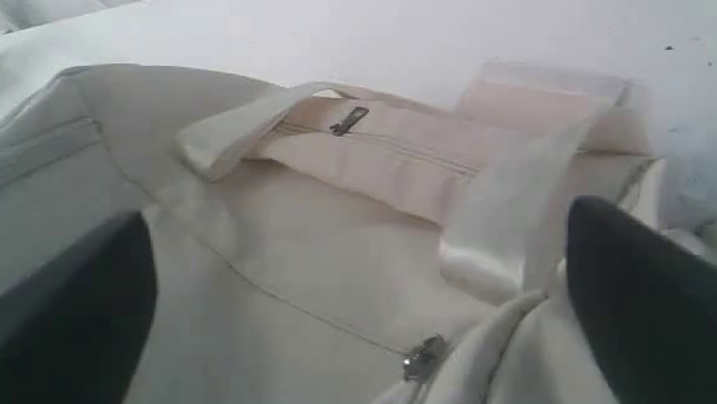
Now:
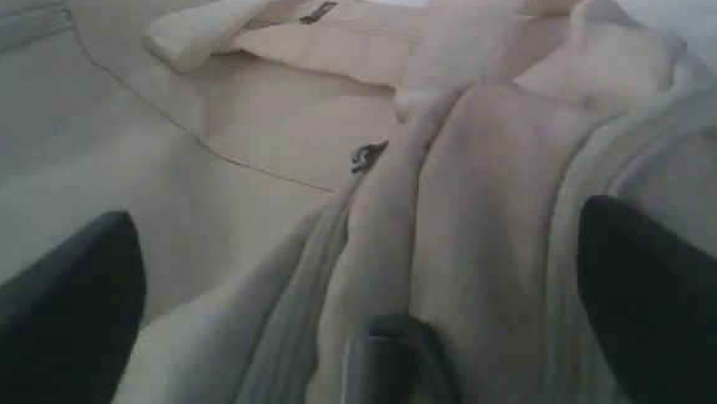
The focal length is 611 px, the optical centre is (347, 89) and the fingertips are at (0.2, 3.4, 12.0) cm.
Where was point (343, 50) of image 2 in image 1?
[379, 173]
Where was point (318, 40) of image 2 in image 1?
[351, 157]
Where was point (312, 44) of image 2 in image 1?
[345, 160]
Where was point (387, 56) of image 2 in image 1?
[426, 184]
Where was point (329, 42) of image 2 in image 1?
[363, 161]
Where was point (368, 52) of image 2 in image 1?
[406, 179]
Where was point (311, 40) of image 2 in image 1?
[343, 156]
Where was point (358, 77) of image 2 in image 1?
[396, 206]
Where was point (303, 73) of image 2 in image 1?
[336, 190]
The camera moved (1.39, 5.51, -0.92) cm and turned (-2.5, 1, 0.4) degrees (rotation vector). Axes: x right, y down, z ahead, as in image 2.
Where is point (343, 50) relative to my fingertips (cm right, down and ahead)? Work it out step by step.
Match in image 1: (379, 173)
Lens distortion: small
Without the rotation = (379, 173) rotated by (2.5, -1, -0.4) degrees = (369, 146)
Disparity in y = 146 − 50 = 96 px
Pixels from centre = 146 − 89 = 57 px
Depth = (focal length × move down − pixels from centre × move ahead) ÷ disparity = (611 × 5.51 − 57 × (-0.92)) ÷ 96 = (3366.61 − (-52.44)) ÷ 96 = 3419.05 ÷ 96 = 35.6 cm
Right of the camera = (x − centre x) × depth ÷ focal length = (343 − 347) × 35.6 ÷ 611 = -0.2 cm
Down from the camera = (y − centre y) × depth ÷ focal length = (50 − 89) × 35.6 ÷ 611 = -2.3 cm
Offset = (right, down, depth) − fingertips = (-0.2, -2.3, 35.6) − (0.2, 3.4, 12.0) = (-0.4, -5.7, 23.6) cm
Between the fingers? no
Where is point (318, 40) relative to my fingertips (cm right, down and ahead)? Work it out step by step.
Match in image 1: (351, 157)
Lens distortion: small
Without the rotation = (351, 157) rotated by (2.5, -1, -0.4) degrees = (341, 130)
Disparity in y = 130 − 40 = 90 px
Pixels from centre = 130 − 89 = 41 px
Depth = (focal length × move down − pixels from centre × move ahead) ÷ disparity = (611 × 5.51 − 41 × (-0.92)) ÷ 90 = (3366.61 − (-37.72)) ÷ 90 = 3404.33 ÷ 90 = 37.8 cm
Right of the camera = (x − centre x) × depth ÷ focal length = (318 − 347) × 37.8 ÷ 611 = -1.8 cm
Down from the camera = (y − centre y) × depth ÷ focal length = (40 − 89) × 37.8 ÷ 611 = -3.0 cm
Offset = (right, down, depth) − fingertips = (-1.8, -3.0, 37.8) − (0.2, 3.4, 12.0) = (-2.0, -6.4, 25.8) cm
Between the fingers? no
